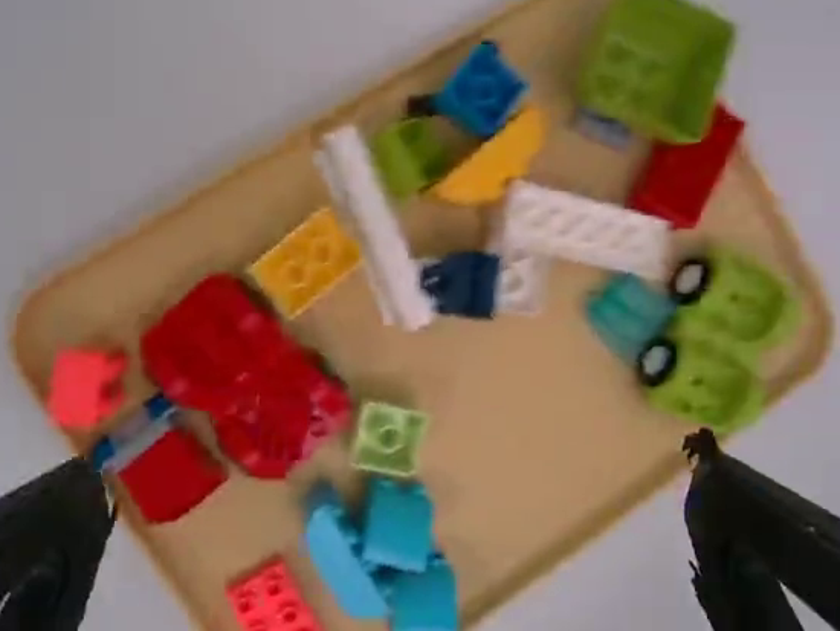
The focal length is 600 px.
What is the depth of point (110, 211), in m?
0.294
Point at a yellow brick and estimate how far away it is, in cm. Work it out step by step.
Pixel: (306, 263)
Endpoints: (268, 296), (345, 231)
Apparent span = √((345 - 268)² + (296 - 231)²) = 101 px
True span ≈ 4.8 cm
Distance = focal length × true span / apparent span = 600 × 4.8 / 101 = 28.5 cm
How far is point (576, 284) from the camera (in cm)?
32.8
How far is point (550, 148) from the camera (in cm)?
32.4
